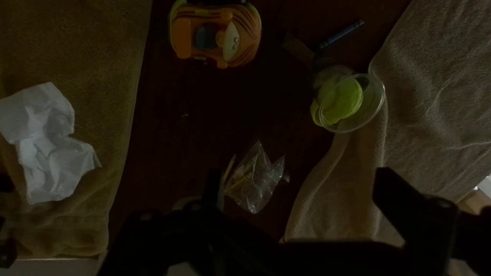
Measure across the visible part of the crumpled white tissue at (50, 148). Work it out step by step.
Real span ≈ 17.5 cm
Edges: (26, 88), (69, 196)
Apparent span = √((69 − 26)² + (196 − 88)²) = 116 px
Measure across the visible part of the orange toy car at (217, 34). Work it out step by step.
Real span ≈ 11.7 cm
Edges: (168, 34), (261, 34)
Apparent span = 261 − 168 = 93 px
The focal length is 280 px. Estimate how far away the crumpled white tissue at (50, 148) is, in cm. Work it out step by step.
Distance = focal length × real span / apparent span = 280 × 17.5 / 116 = 42.2 cm
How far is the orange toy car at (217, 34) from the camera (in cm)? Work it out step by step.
Distance = focal length × real span / apparent span = 280 × 11.7 / 93 = 35.2 cm
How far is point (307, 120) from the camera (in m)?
0.540
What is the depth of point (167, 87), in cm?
44.0
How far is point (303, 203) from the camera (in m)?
0.671
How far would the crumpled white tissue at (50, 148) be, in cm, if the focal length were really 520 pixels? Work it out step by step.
Distance = focal length × real span / apparent span = 520 × 17.5 / 116 = 78.4 cm
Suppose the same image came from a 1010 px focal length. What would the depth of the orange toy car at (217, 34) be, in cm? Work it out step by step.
Distance = focal length × real span / apparent span = 1010 × 11.7 / 93 = 127.1 cm
